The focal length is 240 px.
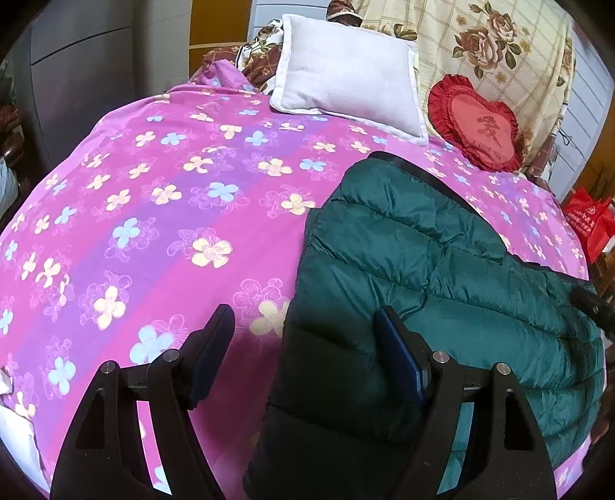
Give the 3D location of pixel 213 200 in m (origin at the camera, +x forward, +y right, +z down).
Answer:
(0.251, -0.104, -0.059)

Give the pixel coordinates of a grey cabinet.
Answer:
[85, 65]

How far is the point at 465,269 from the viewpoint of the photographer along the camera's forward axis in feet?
0.392

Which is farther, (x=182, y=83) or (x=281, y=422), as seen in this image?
(x=182, y=83)

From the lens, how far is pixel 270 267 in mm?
208

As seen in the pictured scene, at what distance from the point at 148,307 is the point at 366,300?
0.171 metres

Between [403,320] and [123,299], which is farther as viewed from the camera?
[123,299]

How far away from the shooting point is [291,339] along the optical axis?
110 mm

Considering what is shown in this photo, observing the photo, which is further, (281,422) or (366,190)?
(366,190)

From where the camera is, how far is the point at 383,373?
0.097 metres

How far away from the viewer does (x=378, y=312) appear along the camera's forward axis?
11.0 cm

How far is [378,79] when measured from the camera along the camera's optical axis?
1.491 ft

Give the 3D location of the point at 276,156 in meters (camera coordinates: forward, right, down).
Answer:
(0.326, -0.041, -0.139)

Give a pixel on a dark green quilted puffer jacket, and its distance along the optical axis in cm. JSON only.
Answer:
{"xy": [442, 269], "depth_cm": 11.9}

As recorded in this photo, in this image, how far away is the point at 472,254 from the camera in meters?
0.130

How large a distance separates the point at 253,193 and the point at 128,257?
0.159 metres

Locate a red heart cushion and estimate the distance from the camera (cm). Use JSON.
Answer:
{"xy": [477, 123], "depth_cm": 57.2}

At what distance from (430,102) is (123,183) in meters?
0.892

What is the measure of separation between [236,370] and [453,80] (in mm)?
993

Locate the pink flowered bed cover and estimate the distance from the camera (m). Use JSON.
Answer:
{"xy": [154, 200], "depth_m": 0.239}

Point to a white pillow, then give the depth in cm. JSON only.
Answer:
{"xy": [346, 73], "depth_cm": 44.3}

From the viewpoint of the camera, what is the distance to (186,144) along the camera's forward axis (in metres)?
0.321

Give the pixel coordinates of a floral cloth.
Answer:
(481, 42)
